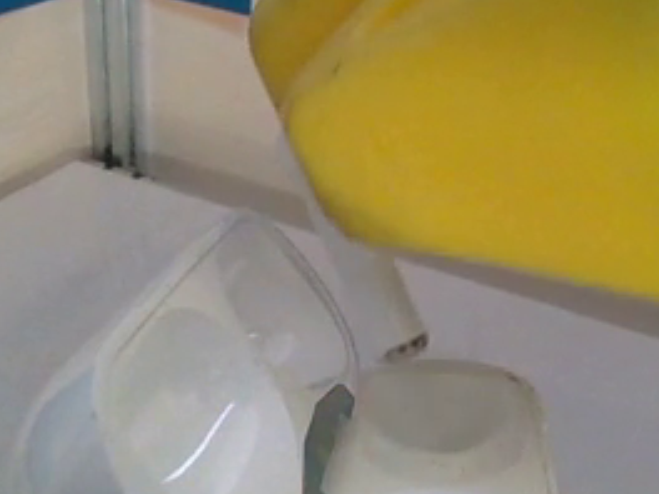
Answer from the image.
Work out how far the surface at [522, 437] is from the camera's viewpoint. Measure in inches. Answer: 3.3 in.
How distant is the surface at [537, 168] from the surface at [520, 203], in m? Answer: 0.004 m.
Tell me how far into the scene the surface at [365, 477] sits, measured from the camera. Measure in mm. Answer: 82 mm.
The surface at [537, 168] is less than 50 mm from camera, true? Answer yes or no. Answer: No.
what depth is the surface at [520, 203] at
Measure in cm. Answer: 7.0 cm.
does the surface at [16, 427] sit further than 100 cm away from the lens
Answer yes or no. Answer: No.
